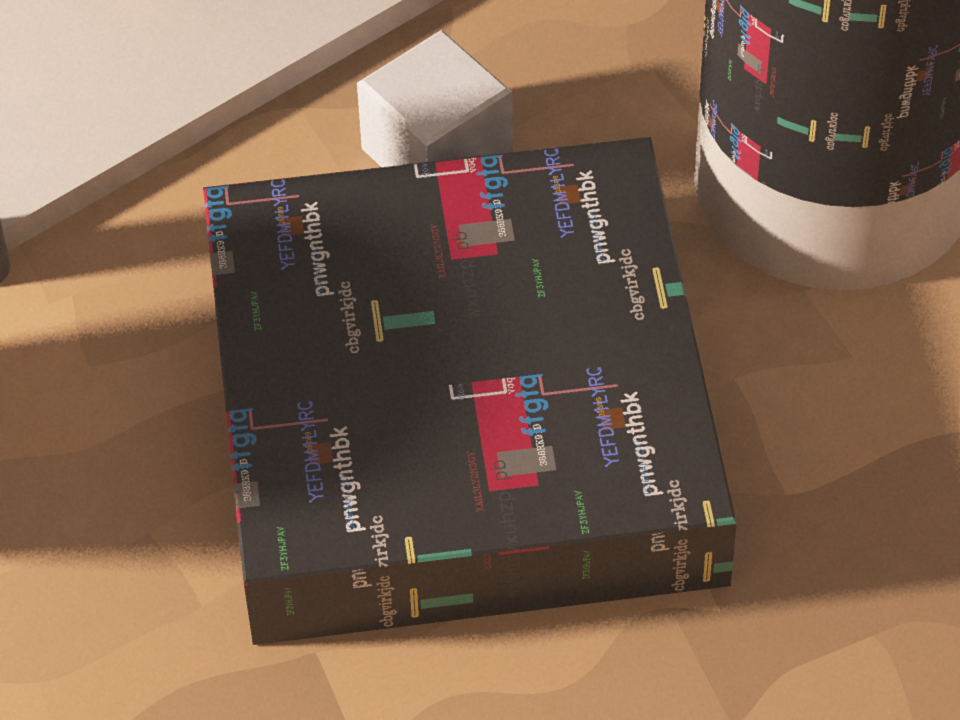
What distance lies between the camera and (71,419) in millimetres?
891

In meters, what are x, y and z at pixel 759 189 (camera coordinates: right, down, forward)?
(0.083, -0.051, 0.892)

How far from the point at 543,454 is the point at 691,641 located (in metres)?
0.067

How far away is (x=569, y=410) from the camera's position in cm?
84.8

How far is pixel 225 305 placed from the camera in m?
0.872

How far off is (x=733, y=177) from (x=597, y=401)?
9.3 centimetres

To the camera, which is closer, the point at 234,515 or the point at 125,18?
the point at 234,515

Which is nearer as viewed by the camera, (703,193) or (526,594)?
(526,594)

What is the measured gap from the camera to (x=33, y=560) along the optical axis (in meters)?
0.861

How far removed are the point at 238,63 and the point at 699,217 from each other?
0.515 ft

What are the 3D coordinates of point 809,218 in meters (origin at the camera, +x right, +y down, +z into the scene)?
(0.098, -0.042, 0.890)

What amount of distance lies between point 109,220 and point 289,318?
0.314 feet

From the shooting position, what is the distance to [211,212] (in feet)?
2.930

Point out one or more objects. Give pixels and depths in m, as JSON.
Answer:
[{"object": "cube", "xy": [434, 107], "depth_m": 0.917}]

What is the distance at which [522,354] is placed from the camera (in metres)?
0.860

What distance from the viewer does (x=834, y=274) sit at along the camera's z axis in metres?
0.909

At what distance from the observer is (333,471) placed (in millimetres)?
837
